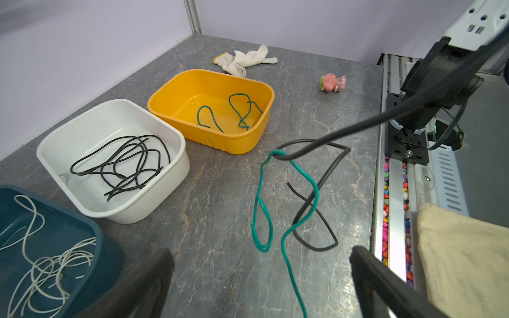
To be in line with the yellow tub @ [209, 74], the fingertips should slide 11.0 centimetres left.
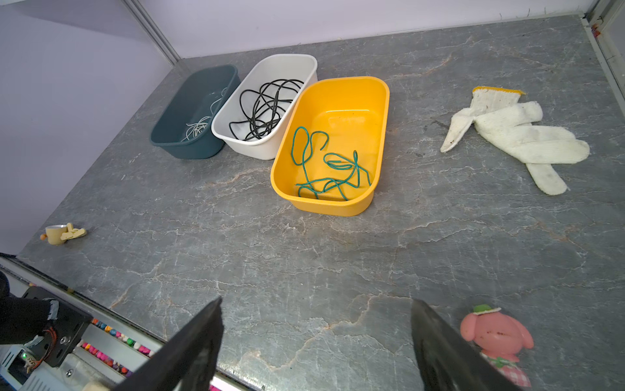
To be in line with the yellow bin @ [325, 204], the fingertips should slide 1.5 centimetres right.
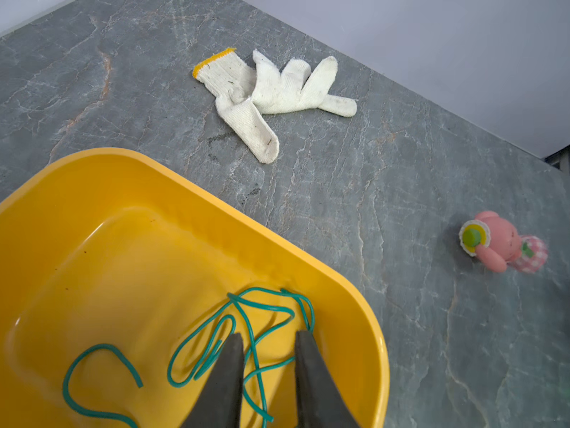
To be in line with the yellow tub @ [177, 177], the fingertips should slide 5.8 centimetres left.
